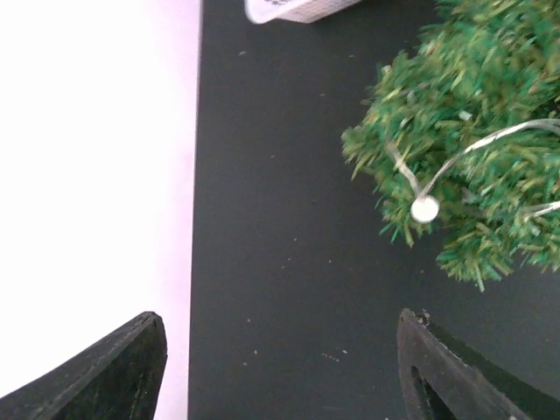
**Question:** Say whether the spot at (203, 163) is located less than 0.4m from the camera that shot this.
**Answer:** Nope.

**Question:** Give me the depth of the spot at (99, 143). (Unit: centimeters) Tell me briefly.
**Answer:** The spot at (99, 143) has a depth from the camera of 60.2cm.

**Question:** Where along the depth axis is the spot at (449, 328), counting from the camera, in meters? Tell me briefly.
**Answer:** The depth of the spot at (449, 328) is 0.421m.

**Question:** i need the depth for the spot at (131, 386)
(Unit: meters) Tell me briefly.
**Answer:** The spot at (131, 386) sits 0.075m from the camera.

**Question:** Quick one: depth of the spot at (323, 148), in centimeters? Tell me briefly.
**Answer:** The distance from the camera to the spot at (323, 148) is 54.5cm.

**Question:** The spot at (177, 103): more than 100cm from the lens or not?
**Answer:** Nope.

